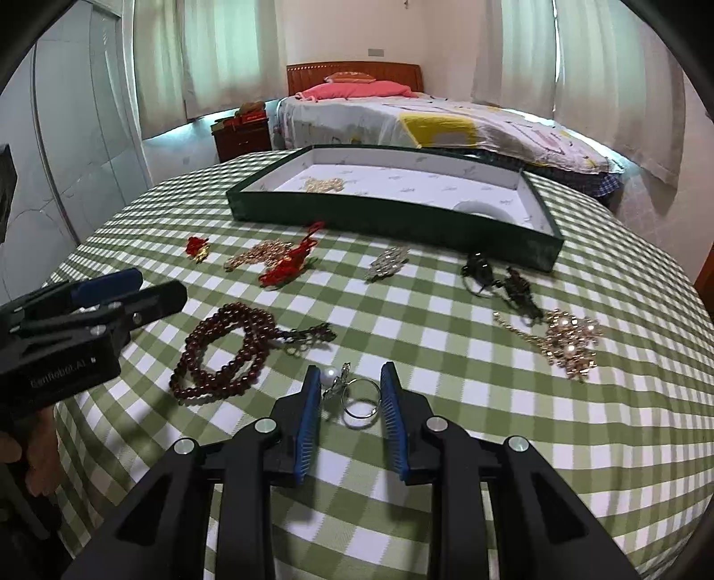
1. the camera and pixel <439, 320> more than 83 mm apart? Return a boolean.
True
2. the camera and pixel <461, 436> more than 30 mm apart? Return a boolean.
True
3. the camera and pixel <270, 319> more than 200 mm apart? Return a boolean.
False
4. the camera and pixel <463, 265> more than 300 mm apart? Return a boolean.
False
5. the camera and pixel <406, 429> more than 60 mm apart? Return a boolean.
True
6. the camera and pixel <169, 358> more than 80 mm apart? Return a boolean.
True
